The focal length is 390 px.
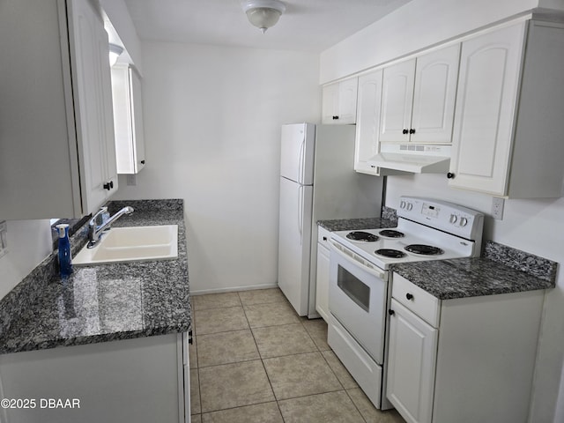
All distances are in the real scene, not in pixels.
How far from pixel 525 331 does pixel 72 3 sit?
7.97ft

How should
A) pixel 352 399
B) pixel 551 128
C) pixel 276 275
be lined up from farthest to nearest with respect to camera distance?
pixel 276 275 → pixel 352 399 → pixel 551 128

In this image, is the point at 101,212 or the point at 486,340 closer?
the point at 486,340

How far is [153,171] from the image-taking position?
12.1 feet

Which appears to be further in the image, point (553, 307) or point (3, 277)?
point (553, 307)

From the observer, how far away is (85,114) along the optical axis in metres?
1.38

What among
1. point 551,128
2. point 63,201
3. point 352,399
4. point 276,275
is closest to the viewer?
point 63,201

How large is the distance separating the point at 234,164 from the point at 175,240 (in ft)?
4.73

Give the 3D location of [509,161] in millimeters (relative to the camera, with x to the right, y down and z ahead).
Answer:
(1067, -233, 1830)

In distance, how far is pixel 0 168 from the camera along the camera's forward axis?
4.13 ft

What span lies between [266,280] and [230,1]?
2722 millimetres

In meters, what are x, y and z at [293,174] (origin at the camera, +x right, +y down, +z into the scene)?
(0.10, -0.34, 3.50)

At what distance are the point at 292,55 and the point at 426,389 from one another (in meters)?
3.14

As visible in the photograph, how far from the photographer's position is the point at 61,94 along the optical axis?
126cm

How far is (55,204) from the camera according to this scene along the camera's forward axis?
133 cm

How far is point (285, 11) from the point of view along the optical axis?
2.63 metres

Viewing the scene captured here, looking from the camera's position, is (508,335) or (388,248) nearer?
(508,335)

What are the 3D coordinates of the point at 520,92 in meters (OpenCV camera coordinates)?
(1.08, -0.54, 1.77)

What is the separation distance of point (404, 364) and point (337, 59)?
261cm

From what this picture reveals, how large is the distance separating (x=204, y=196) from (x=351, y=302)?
1.89m

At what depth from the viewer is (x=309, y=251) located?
11.2 feet

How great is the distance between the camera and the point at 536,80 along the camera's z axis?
1.77 meters

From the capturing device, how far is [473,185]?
2.02m
